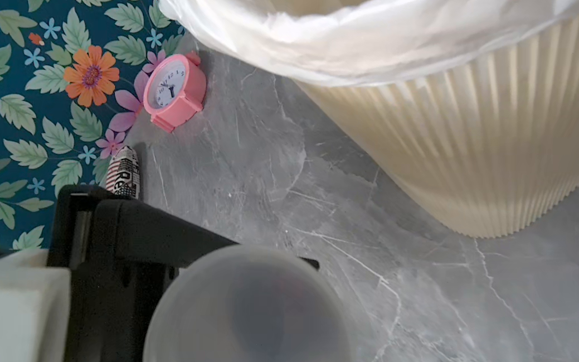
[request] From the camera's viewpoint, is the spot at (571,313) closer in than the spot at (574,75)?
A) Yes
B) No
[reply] B
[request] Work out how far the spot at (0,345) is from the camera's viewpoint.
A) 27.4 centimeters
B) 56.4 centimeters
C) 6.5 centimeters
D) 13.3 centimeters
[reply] C
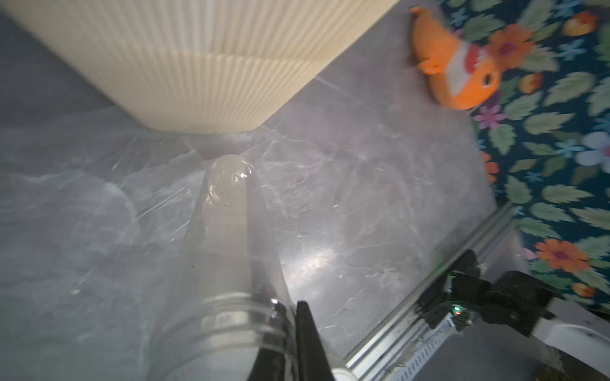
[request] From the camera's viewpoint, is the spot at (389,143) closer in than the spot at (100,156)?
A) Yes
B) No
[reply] B
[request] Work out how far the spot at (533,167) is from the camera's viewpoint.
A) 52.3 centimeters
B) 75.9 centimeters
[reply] A
